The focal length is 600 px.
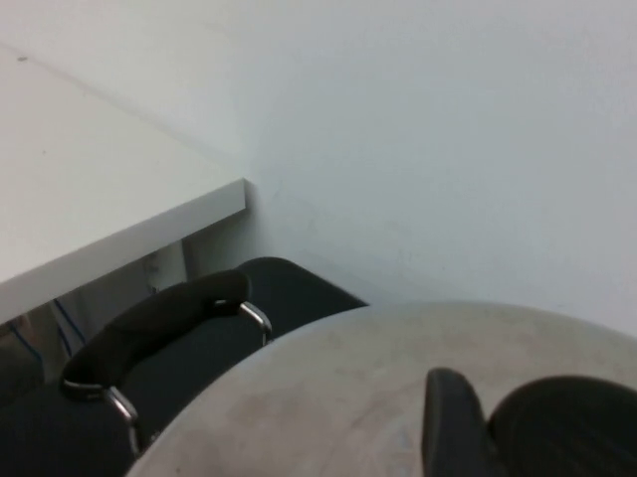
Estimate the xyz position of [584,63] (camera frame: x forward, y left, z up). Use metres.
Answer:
(0.328, -0.144, 0.102)

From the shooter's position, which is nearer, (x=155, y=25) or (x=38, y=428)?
(x=38, y=428)

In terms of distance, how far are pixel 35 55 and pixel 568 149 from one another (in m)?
0.73

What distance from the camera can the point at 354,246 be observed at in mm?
538

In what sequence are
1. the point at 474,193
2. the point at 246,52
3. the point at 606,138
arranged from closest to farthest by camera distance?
the point at 606,138
the point at 474,193
the point at 246,52

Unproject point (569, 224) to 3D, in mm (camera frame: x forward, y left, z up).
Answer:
(379, -158, 17)

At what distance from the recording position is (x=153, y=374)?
391 millimetres

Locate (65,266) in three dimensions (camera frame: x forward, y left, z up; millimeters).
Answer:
(489, 202, -12)

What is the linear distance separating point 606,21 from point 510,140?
0.294ft

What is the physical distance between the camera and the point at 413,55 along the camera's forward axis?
1.322ft

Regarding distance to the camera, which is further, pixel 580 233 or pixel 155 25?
pixel 155 25

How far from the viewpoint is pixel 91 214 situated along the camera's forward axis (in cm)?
53.2

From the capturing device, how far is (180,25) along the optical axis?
570mm

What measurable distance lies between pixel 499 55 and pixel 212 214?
32.2 cm

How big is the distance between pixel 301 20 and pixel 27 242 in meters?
0.28

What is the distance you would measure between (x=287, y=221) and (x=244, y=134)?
92mm

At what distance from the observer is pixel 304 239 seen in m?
0.59

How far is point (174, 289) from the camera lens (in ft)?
0.81

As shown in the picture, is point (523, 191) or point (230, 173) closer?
point (523, 191)

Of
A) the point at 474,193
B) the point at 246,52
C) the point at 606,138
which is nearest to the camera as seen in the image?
the point at 606,138

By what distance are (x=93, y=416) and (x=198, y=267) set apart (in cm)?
41.7

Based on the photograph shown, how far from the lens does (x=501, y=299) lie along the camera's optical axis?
448 mm

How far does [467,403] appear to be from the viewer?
9.9cm
